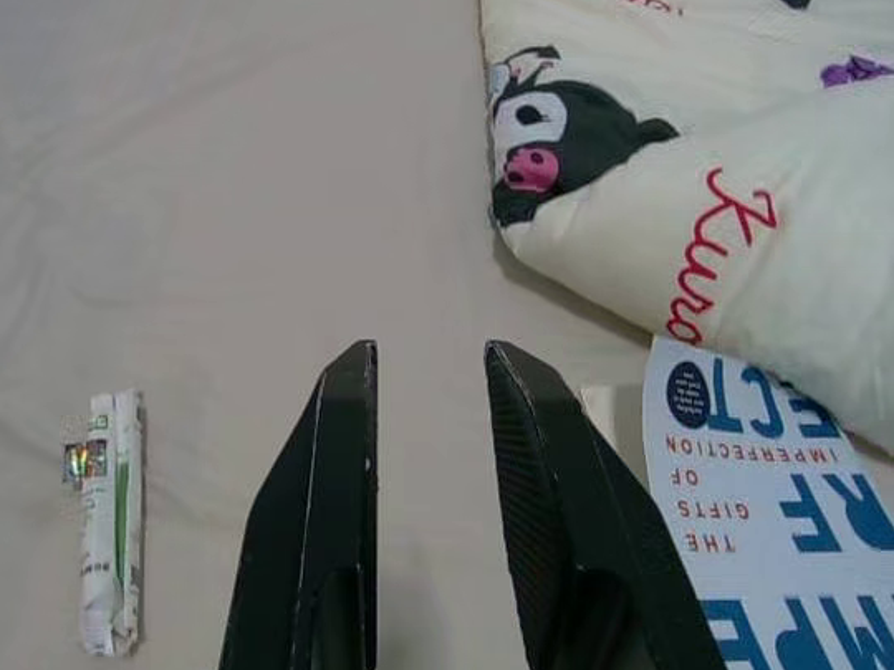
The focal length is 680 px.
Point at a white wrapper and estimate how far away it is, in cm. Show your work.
Pixel: (110, 559)
Endpoints: (85, 522), (142, 524)
Span in the image = sqrt((142 - 85)**2 + (524 - 522)**2) = 57 px
Actual span ~ 2.9 cm
Distance = focal length * actual span / span in the image = 680 * 2.9 / 57 = 34.6 cm
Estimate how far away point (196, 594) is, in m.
0.349
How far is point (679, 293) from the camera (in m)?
0.401
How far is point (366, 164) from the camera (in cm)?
57.3
